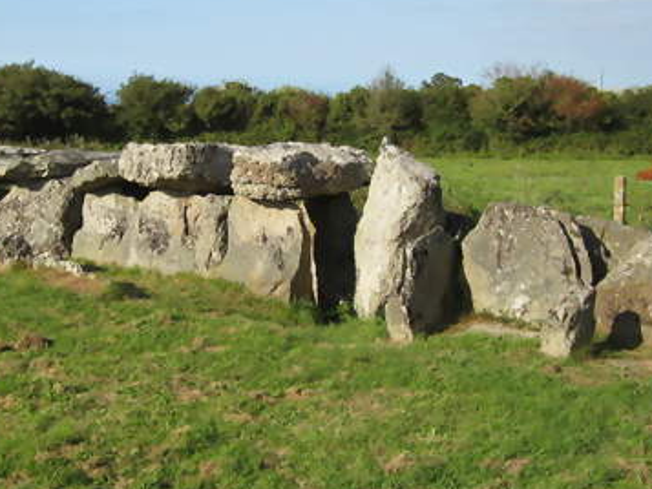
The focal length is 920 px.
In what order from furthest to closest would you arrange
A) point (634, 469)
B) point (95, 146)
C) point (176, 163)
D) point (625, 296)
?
point (95, 146) → point (176, 163) → point (625, 296) → point (634, 469)

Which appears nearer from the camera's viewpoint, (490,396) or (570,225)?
(490,396)

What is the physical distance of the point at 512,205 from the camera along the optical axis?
38.5 feet

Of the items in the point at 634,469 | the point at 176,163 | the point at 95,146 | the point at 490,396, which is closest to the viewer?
the point at 634,469

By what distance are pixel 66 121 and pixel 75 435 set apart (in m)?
19.9

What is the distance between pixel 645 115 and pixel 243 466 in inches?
1167

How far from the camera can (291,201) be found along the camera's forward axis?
12.6 metres

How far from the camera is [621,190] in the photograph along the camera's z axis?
1653 cm

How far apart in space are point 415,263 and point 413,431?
3.49 metres

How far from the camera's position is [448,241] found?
37.8 ft

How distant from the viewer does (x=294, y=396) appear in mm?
8509

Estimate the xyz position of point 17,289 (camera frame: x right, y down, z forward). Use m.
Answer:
(-3.96, 0.57, 11.67)

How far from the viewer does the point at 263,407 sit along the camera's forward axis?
824 cm

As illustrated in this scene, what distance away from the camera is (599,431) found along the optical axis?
24.7 feet

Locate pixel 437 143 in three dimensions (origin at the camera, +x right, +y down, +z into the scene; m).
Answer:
(3.76, -3.44, 31.62)

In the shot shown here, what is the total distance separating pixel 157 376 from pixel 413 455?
2.90 m

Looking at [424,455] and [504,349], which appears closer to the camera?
[424,455]

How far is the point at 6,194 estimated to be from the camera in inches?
588

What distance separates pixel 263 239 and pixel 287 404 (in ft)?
14.2

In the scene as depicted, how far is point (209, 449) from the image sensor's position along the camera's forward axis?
731 centimetres

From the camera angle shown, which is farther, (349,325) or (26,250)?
(26,250)

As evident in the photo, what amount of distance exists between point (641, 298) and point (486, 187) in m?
9.60

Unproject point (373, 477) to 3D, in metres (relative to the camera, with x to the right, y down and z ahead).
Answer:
(0.35, 1.72, 6.86)
